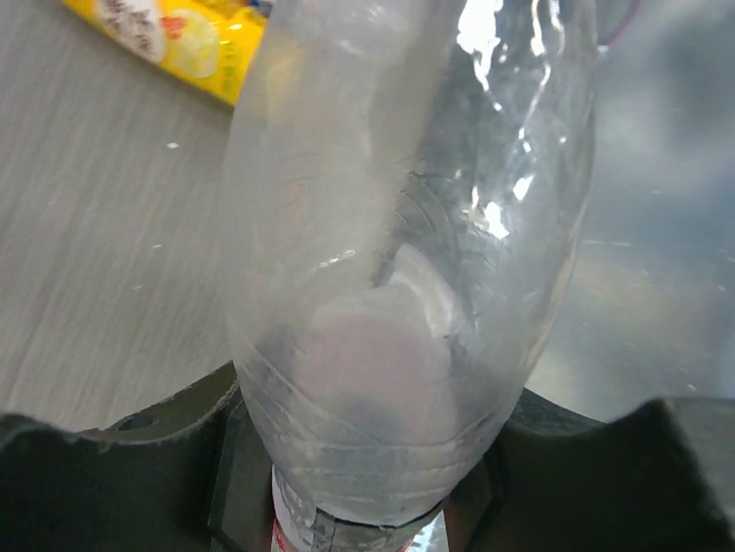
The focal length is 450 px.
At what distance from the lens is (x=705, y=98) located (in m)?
0.521

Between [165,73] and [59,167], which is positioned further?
[165,73]

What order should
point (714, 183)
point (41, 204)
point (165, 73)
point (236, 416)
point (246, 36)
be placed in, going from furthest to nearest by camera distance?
point (714, 183)
point (165, 73)
point (41, 204)
point (246, 36)
point (236, 416)

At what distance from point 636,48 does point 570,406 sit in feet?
1.301

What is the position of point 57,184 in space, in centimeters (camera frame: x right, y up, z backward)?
(-22.8, 6.9, -32.8)

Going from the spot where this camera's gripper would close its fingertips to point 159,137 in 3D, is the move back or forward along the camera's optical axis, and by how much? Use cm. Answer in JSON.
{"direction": "forward", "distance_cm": 20.0}

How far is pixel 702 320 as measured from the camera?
0.506 meters

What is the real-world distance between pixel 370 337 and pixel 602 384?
485mm

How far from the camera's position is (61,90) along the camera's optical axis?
0.331 m

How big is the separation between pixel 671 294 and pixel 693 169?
14.8cm

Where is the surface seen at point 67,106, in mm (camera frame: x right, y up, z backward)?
(-224, 128, -331)

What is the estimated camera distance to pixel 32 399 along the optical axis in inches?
12.56

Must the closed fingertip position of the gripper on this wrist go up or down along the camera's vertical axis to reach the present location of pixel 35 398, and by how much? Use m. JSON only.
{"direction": "down", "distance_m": 0.068}

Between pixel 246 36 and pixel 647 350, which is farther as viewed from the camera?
pixel 647 350

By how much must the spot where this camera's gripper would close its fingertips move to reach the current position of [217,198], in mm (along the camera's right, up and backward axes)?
(-118, 82, -211)

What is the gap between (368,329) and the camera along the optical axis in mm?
55

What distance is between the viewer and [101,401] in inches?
13.06

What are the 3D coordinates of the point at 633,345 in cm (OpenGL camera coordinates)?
(28.2, -7.1, -47.6)

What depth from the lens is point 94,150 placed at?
0.336m

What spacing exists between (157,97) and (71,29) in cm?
7.4

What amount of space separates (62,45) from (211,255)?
0.188 m

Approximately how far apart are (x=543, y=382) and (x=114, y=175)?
0.421 m

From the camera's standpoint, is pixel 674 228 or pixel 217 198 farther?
pixel 674 228

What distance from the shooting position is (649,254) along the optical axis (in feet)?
1.599

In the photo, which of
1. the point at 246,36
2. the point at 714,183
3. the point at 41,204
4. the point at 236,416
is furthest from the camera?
the point at 714,183

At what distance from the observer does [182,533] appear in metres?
0.068

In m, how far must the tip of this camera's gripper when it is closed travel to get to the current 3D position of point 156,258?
0.256
